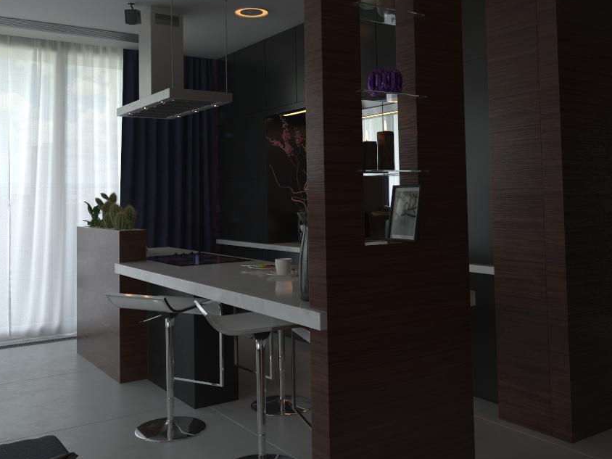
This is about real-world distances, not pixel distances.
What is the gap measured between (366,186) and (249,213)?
1.11 metres

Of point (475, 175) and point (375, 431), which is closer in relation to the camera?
point (375, 431)

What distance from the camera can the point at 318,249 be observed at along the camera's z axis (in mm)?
2288

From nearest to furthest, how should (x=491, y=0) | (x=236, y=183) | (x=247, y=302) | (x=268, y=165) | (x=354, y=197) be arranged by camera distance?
(x=354, y=197) → (x=247, y=302) → (x=491, y=0) → (x=268, y=165) → (x=236, y=183)

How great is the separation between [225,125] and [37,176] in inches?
69.2

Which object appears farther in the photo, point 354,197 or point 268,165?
point 268,165

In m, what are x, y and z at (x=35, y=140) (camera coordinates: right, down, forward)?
(-2.30, -0.76, 5.39)

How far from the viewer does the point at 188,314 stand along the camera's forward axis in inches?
145

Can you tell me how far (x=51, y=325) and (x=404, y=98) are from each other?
13.9ft

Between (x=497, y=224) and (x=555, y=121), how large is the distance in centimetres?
61

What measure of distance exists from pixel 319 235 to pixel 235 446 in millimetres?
1347

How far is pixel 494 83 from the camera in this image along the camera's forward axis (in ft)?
10.8

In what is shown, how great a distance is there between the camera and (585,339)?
3126 mm

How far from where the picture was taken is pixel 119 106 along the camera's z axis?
5.85 m

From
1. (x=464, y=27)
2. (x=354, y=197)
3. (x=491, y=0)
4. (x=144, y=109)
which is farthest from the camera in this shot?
(x=144, y=109)

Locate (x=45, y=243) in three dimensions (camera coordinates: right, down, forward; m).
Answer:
(-2.25, 0.12, 5.55)

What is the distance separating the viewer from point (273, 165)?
5.57m

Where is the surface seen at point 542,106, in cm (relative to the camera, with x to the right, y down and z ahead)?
(115, -59, 307)

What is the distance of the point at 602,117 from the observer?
3193 millimetres

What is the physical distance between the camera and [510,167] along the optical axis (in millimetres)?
3250

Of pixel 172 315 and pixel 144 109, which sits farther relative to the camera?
pixel 144 109

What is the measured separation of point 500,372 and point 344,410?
138 cm

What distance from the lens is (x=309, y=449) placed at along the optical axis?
3.05 meters
